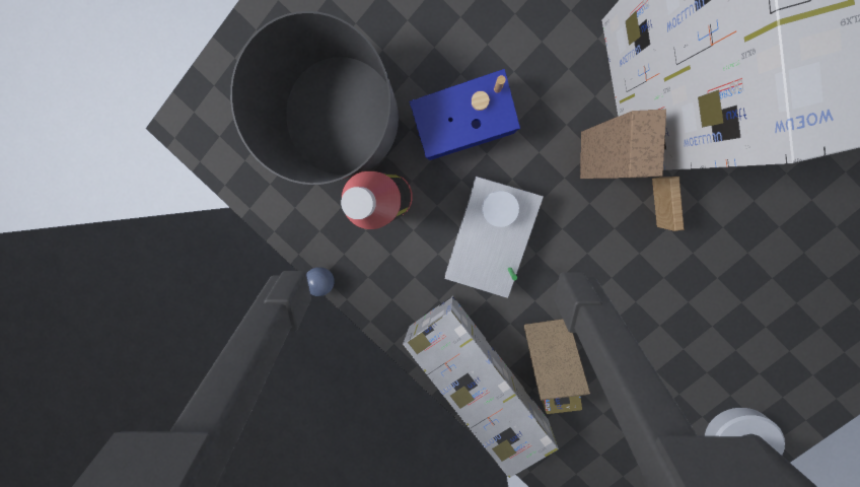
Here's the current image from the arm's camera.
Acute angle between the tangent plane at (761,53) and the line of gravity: 0°
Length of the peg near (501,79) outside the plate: 39 millimeters
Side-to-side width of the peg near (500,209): 42 millimeters
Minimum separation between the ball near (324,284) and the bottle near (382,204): 100 millimeters
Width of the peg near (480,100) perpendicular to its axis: 19 millimeters
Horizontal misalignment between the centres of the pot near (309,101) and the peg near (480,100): 179 millimeters
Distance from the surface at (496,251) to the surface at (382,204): 169 millimeters
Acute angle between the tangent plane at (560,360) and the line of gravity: 52°
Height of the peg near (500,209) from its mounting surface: 19 millimeters
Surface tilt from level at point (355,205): 0°
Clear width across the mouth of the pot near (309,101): 168 millimeters
